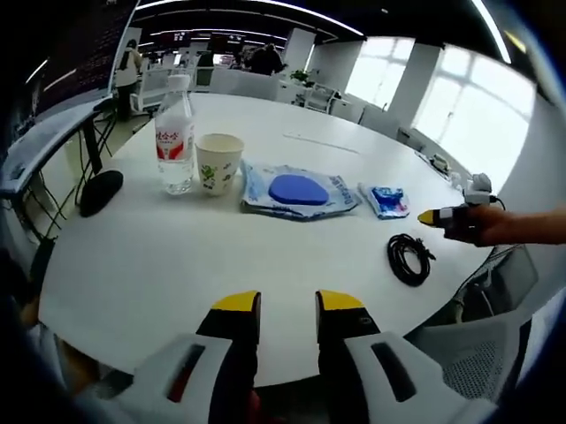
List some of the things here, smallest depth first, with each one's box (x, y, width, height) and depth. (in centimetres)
clear plastic water bottle: [155, 74, 40, 120]; 17.7 cm
paper cup: [196, 133, 48, 63]; 22.3 cm
coiled black cable: [387, 234, 49, 53]; 28.8 cm
small blue tissue pack: [241, 161, 120, 60]; 31.2 cm
small blue tissue pack: [358, 184, 51, 36]; 39.1 cm
gray mesh chair: [191, 66, 24, 27]; 181.8 cm
gray mesh chair: [304, 84, 32, 30]; 305.0 cm
green potted plant: [289, 70, 21, 15]; 307.1 cm

